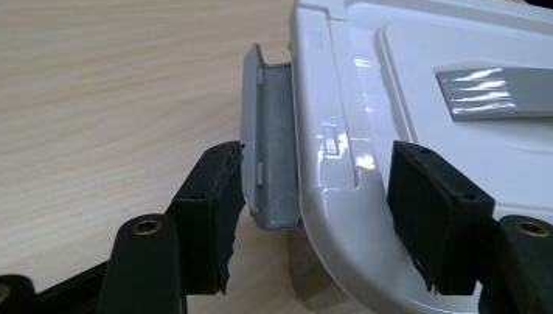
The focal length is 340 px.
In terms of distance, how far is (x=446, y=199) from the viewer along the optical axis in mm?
72

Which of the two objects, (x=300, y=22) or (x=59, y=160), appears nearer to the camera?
(x=300, y=22)

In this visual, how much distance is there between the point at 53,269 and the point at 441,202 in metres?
0.215

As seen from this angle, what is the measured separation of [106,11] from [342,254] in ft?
1.079

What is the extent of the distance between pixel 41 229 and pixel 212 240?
7.38 inches

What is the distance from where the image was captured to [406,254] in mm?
96

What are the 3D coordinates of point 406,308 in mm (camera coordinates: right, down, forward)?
(35, 40, 89)

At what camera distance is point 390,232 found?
0.099 m

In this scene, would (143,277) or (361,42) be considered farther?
(361,42)

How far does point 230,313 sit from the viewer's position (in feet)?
0.667

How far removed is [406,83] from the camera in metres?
0.187

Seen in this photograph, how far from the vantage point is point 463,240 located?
2.82 inches

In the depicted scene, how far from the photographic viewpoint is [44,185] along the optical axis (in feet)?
0.732

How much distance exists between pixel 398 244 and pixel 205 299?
0.146m

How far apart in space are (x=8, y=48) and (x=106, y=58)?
0.237ft

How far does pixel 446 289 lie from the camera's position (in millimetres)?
76

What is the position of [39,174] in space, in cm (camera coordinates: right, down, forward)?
(-15.6, 1.2, 22.7)

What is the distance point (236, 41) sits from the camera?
0.328 metres

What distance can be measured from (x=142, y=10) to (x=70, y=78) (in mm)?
103

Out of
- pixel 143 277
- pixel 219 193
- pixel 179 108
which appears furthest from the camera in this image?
pixel 179 108

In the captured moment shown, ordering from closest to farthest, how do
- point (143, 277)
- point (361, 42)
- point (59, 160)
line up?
point (143, 277) < point (361, 42) < point (59, 160)

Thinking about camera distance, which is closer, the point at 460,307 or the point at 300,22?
the point at 460,307

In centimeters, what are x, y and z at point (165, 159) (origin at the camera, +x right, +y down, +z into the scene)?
(-8.1, 0.2, 24.9)
